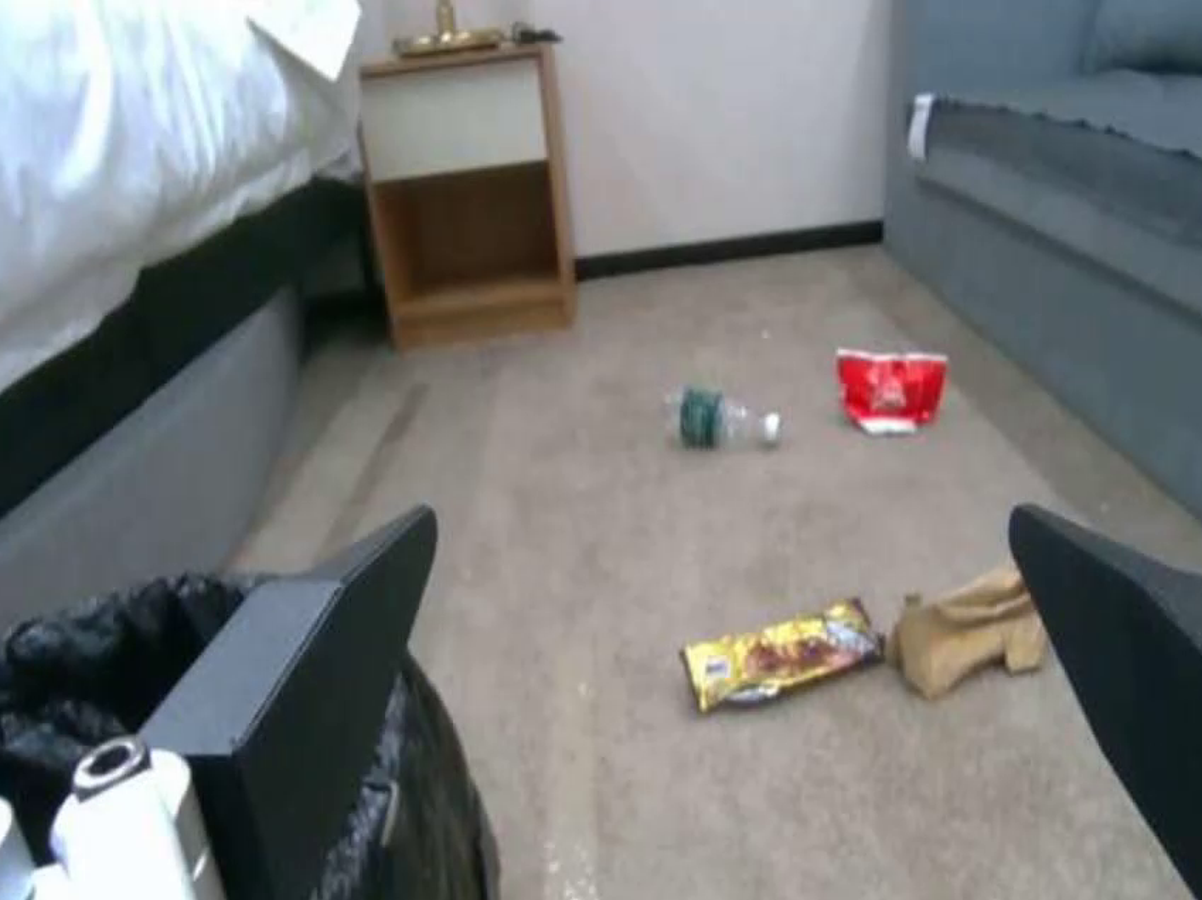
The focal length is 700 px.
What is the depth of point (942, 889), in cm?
50.4
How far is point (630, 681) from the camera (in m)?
0.70
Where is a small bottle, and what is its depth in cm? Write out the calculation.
Location: (701, 418)
Edges: (668, 418), (780, 418)
Apparent size = 780 − 668 = 112 px
True size ≈ 17.0 cm
Depth = focal length × true size ÷ apparent size = 700 × 17.0 ÷ 112 = 106.2 cm
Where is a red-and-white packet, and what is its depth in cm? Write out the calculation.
Location: (891, 389)
Edges: (841, 391), (940, 395)
Apparent size = √((940 − 841)² + (395 − 391)²) = 99 px
True size ≈ 14.6 cm
Depth = focal length × true size ÷ apparent size = 700 × 14.6 ÷ 99 = 103.2 cm
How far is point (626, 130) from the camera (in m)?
1.74
